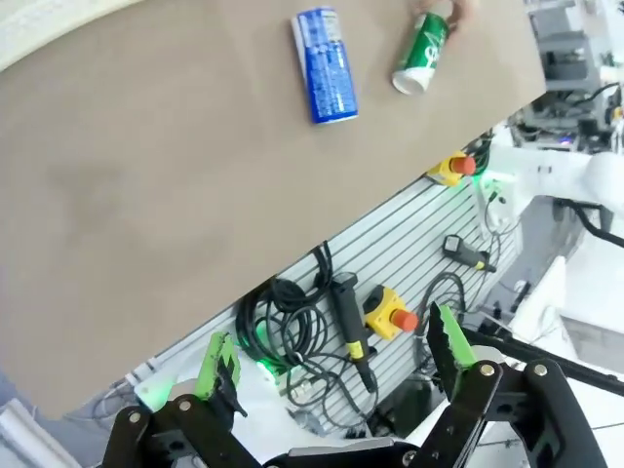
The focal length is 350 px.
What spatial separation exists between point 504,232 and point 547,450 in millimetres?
964

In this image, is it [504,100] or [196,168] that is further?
[504,100]

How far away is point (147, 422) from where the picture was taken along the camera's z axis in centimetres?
8.6

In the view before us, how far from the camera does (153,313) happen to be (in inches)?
13.59

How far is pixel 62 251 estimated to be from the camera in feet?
0.935

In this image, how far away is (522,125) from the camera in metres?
2.313

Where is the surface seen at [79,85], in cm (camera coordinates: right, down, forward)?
(-22.2, -14.7, 26.2)

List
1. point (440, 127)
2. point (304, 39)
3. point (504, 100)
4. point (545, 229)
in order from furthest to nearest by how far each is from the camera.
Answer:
point (545, 229) → point (504, 100) → point (440, 127) → point (304, 39)

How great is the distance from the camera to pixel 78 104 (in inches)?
10.48

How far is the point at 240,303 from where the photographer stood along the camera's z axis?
0.543 meters

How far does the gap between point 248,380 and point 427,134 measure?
0.449m

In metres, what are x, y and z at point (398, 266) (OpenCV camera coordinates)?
(0.178, 0.055, 0.722)

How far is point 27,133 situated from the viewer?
24.4 centimetres

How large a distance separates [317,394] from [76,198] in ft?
1.737

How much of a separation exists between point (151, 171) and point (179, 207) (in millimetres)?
47

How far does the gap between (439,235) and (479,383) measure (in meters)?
0.725

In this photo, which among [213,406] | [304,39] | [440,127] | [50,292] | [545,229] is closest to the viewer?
[213,406]

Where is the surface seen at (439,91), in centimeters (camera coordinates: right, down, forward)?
(20.2, -23.8, 50.7)

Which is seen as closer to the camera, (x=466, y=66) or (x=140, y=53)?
(x=140, y=53)

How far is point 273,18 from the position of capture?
1.141ft

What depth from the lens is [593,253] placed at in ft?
10.037

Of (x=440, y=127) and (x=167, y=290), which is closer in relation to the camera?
(x=167, y=290)

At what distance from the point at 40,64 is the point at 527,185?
0.915 m
